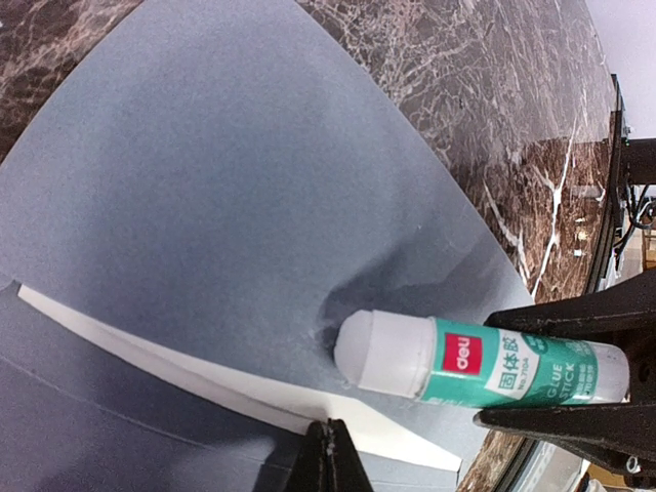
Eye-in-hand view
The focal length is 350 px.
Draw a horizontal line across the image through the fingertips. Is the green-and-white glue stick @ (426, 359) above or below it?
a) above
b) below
a

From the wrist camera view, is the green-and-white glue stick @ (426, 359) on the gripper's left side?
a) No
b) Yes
a

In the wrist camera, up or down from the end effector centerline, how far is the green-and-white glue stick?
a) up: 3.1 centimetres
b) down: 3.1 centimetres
a

